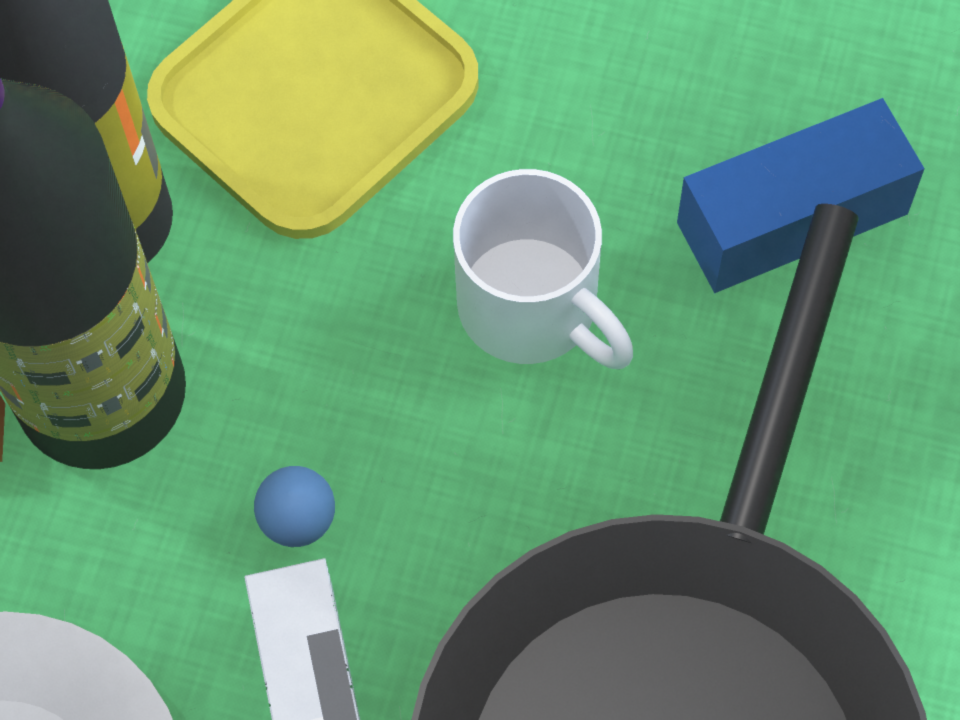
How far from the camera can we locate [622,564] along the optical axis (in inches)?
40.94

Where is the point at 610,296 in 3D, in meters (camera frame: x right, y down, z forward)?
(0.068, -0.033, 1.121)

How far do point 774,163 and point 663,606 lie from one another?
0.761 ft

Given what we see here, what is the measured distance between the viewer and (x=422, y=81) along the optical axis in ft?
3.84

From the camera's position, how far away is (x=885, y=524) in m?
1.07

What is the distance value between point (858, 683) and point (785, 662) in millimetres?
38

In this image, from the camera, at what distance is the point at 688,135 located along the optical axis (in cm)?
115.8

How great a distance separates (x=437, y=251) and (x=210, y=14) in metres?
0.19

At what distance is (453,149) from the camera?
3.796ft

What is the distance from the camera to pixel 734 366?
110.5 centimetres

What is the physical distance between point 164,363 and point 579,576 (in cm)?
22.6

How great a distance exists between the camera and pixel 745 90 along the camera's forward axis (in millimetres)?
1169

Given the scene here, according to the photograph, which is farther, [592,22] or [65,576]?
[592,22]

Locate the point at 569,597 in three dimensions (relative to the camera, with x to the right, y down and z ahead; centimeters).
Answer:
(4.3, 11.5, 104.3)

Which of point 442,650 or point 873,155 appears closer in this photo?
point 442,650

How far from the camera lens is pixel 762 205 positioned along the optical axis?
1.08 meters

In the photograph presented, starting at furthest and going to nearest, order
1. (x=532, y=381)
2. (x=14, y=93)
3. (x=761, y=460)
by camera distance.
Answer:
(x=532, y=381) → (x=761, y=460) → (x=14, y=93)

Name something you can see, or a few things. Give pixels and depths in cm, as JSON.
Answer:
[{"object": "ball", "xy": [294, 506], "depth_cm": 103.7}, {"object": "block", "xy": [785, 188], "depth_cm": 108.8}]
